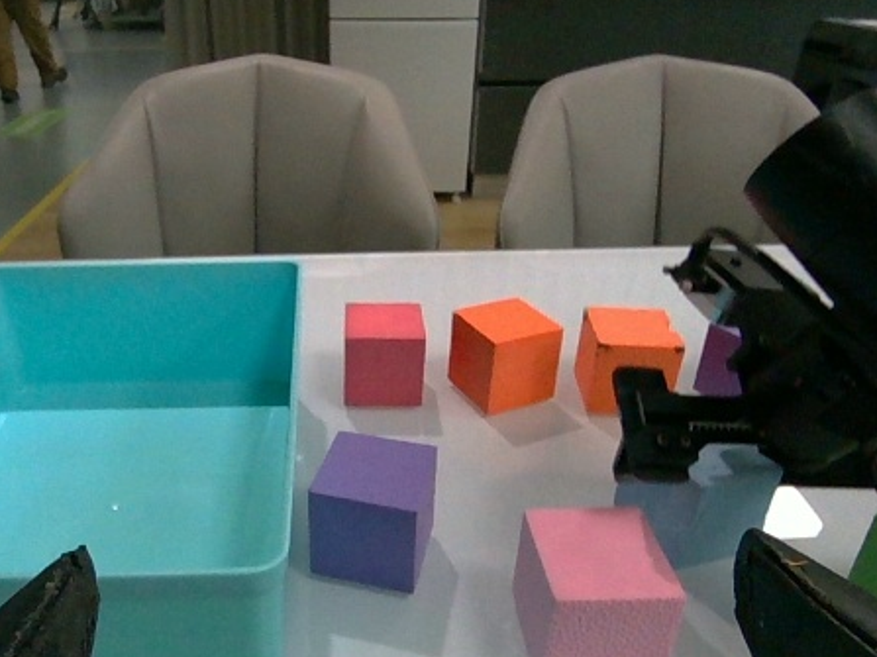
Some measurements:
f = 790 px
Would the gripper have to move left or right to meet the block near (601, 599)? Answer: right
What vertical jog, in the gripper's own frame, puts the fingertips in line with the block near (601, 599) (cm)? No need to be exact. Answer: down: 19 cm
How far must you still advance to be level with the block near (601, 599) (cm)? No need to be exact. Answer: 17 cm
